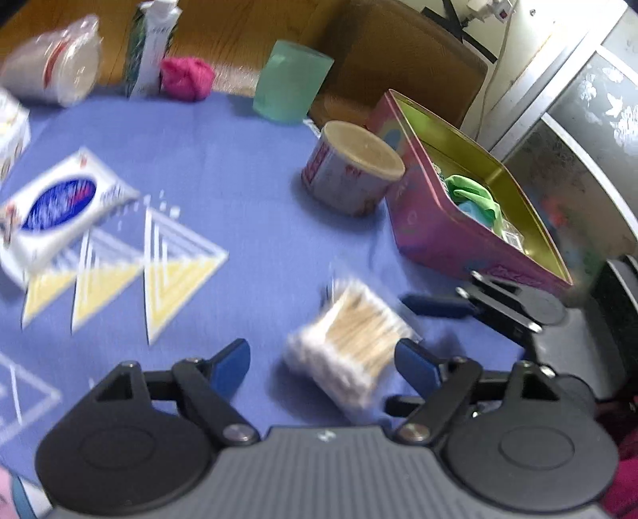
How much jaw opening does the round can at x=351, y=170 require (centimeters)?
Approximately 7.4 centimeters

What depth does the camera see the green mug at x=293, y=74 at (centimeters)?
Approximately 29.6 centimeters

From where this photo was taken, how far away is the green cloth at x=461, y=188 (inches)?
Approximately 14.1 inches

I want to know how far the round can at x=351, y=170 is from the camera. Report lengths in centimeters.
Approximately 23.4 centimeters

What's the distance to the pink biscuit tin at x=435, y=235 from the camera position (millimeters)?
Approximately 247 millimeters

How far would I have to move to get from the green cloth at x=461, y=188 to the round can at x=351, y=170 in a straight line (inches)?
Approximately 8.2 inches

